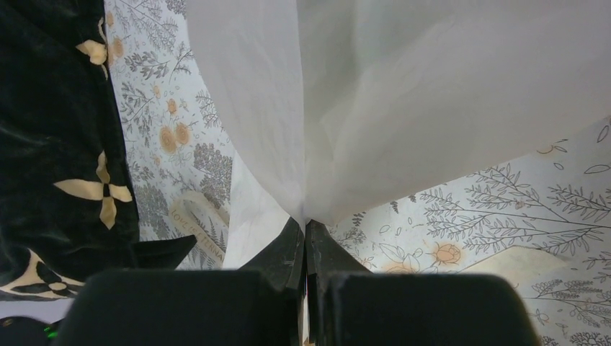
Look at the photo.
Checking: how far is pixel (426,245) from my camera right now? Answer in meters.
Approximately 0.263m.
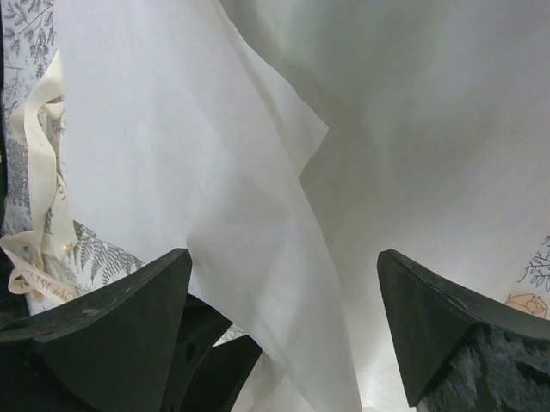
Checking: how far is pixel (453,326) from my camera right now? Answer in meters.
Approximately 0.083m.
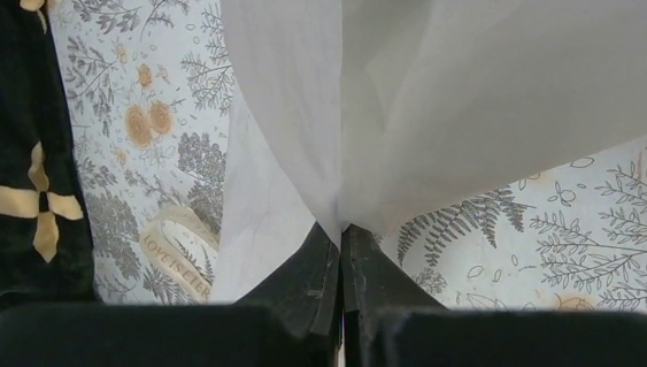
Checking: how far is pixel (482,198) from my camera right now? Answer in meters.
Approximately 0.269m.
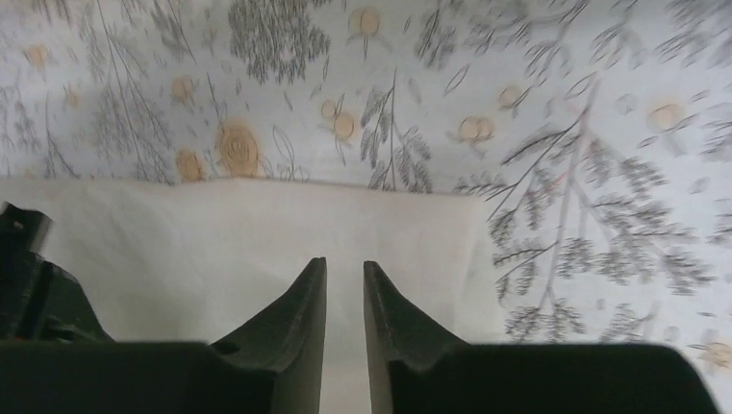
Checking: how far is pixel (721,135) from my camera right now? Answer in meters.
Approximately 0.149m.
